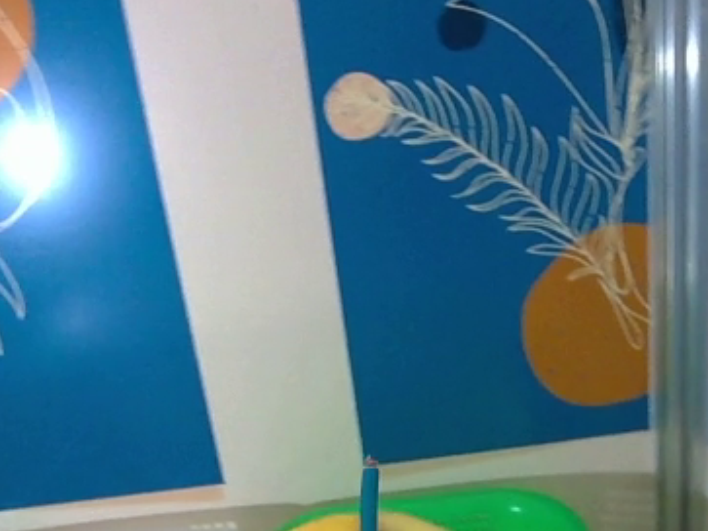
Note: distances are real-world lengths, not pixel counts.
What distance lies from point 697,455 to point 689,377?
0.235 ft

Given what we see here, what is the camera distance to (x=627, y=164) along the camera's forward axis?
594 mm

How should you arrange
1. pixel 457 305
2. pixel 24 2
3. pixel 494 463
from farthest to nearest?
1. pixel 494 463
2. pixel 457 305
3. pixel 24 2

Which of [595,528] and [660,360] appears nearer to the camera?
[660,360]

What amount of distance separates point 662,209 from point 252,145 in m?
0.321

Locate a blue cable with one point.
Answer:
(367, 526)

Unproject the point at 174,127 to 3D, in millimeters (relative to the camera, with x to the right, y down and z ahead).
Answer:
(-135, -103, 579)

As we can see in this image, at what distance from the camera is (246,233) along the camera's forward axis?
60.4cm

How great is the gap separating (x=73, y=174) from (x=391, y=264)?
0.255m

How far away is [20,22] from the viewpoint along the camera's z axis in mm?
554

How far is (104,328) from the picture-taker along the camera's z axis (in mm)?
626

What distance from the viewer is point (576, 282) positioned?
622mm

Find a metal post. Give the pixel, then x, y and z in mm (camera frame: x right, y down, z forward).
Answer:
(685,204), at (252, -47, 580)

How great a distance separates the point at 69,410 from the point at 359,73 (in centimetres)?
36.9

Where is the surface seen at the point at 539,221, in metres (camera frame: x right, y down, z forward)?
(0.146, -0.035, 0.606)

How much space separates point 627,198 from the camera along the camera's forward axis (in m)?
0.602

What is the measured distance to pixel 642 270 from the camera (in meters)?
0.620

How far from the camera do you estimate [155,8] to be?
21.80 inches

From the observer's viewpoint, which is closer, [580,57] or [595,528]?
[580,57]
